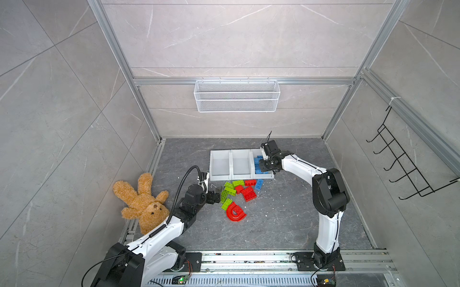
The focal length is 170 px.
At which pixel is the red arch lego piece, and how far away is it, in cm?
(235, 212), 88.8 cm
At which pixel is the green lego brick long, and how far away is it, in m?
(231, 191), 0.943 m
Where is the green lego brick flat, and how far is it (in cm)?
(227, 184), 98.9 cm
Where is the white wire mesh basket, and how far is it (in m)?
(236, 100), 1.008 m
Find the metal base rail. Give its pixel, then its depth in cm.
(259, 269), 73.9 cm
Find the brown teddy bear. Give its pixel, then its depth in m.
(151, 211), 0.796 m
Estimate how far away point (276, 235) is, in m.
0.82
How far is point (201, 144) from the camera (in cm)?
120.0
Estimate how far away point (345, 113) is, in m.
1.08
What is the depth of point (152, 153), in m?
1.22
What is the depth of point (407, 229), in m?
0.68
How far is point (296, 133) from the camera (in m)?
1.25
